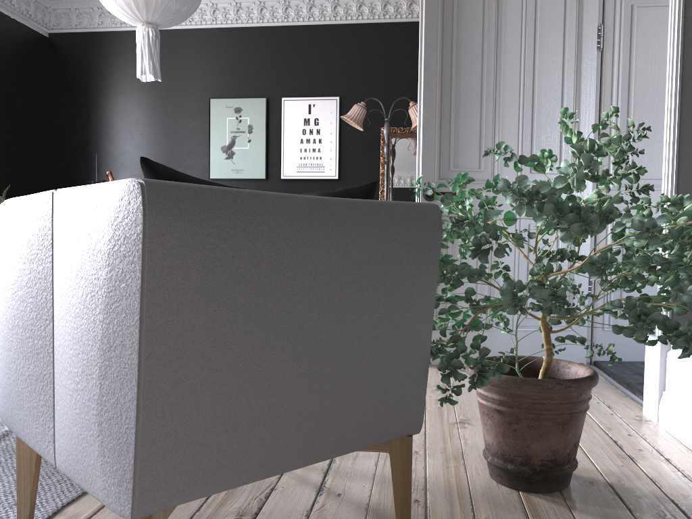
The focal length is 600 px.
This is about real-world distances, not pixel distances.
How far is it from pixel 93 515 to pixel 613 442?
1.74 meters

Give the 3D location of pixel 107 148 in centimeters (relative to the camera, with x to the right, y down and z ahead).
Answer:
(-327, -169, 822)

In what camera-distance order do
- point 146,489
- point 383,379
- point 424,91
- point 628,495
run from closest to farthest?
point 146,489, point 383,379, point 628,495, point 424,91

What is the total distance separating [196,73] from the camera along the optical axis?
801 cm

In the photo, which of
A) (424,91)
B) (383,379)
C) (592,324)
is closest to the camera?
(383,379)

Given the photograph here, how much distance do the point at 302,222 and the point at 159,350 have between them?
1.10 ft

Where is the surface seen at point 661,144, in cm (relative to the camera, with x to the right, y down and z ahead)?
(188, -75, 356)

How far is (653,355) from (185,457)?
2.10 metres

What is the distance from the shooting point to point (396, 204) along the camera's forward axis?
128 centimetres

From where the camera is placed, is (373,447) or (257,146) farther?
(257,146)

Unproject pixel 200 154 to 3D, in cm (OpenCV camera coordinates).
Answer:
(-196, -157, 806)

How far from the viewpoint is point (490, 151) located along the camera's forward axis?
1580 millimetres

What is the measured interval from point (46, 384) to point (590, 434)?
190 cm

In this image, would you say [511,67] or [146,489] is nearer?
[146,489]

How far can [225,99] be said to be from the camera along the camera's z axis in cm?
792

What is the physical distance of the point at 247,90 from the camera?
793 centimetres

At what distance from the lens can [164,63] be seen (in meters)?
8.06

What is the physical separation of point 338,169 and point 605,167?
456 centimetres

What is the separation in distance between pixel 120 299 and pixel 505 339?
9.54 ft

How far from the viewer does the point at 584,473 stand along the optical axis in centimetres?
187

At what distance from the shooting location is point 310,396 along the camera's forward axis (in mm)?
1139

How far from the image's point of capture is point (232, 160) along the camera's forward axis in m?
7.95

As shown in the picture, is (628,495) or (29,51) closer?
(628,495)
